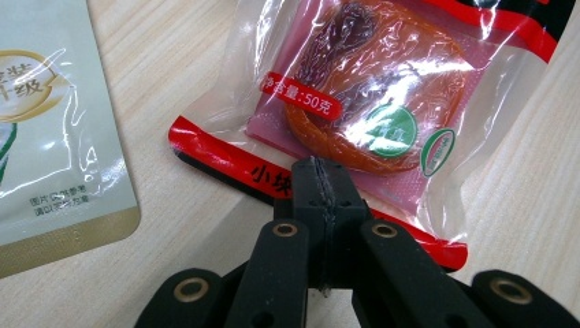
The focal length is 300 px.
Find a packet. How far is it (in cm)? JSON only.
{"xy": [383, 85], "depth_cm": 9.8}
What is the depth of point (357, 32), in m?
0.10
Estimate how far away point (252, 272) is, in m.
0.06
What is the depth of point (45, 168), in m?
0.10
